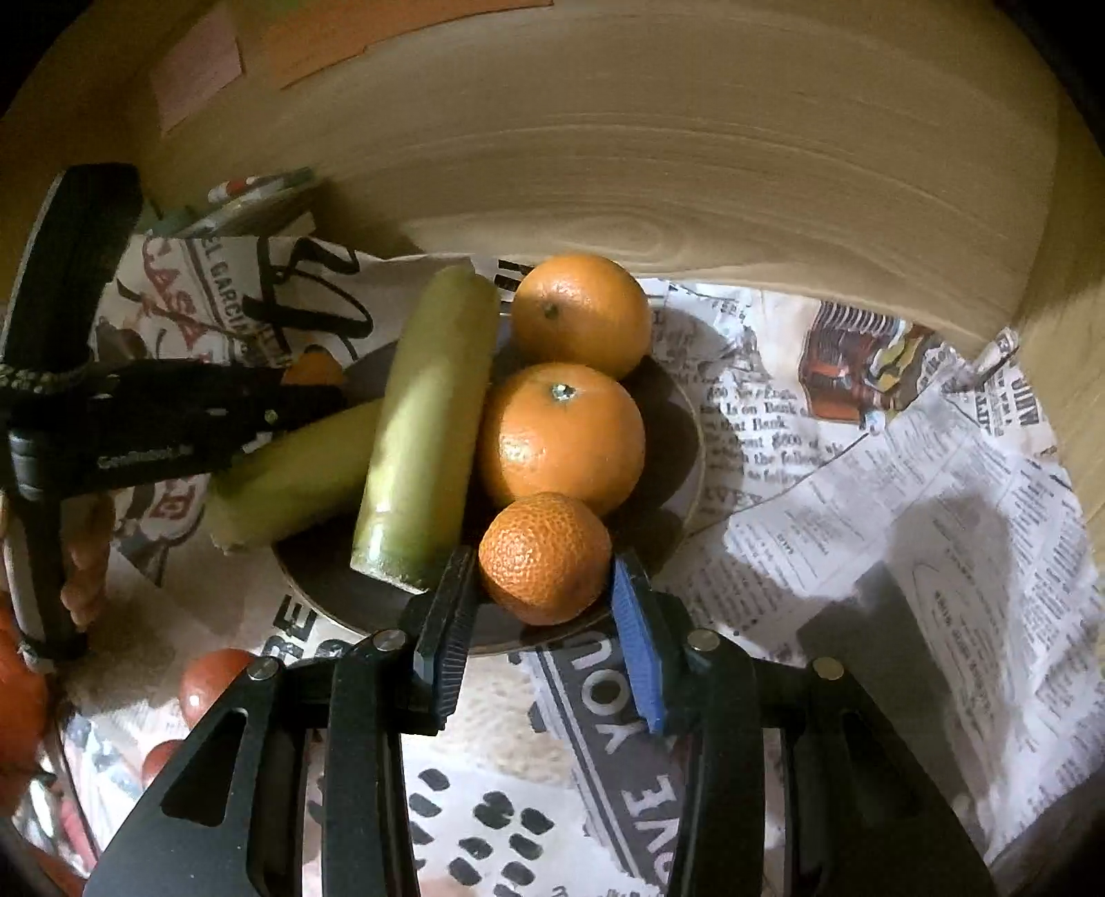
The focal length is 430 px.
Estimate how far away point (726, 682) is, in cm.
6.1
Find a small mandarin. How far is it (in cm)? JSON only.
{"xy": [546, 557], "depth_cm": 10.3}
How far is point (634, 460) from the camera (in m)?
0.143
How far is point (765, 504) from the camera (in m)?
0.163
